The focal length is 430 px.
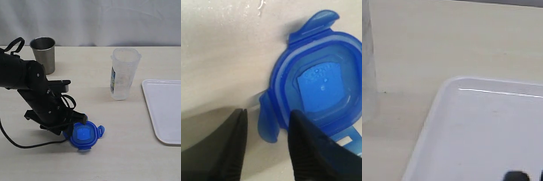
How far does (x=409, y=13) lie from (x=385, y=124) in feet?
0.880

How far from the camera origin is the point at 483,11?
0.684 meters

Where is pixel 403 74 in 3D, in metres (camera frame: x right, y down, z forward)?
(-0.056, -0.018, 0.524)

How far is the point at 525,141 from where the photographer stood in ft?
1.377

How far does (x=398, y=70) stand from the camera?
52.9cm

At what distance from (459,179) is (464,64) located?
20.0cm

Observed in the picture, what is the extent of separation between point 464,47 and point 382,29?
11.9 centimetres

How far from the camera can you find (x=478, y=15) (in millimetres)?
671

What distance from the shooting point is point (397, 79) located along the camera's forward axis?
0.513m

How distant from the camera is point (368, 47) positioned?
0.419 meters

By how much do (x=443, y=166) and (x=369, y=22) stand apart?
0.146m

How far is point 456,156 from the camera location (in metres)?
0.403

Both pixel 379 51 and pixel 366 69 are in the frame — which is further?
pixel 379 51

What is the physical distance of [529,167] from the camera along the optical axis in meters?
0.389

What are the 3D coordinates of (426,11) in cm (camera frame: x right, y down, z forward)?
(-3.8, -12.1, 67.8)

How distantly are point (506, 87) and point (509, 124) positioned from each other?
0.061 metres

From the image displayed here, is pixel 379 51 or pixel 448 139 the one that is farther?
pixel 379 51

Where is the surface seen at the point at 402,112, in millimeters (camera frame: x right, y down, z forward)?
(-51, 23, 461)

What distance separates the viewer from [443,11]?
680mm

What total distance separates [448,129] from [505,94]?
8.7cm
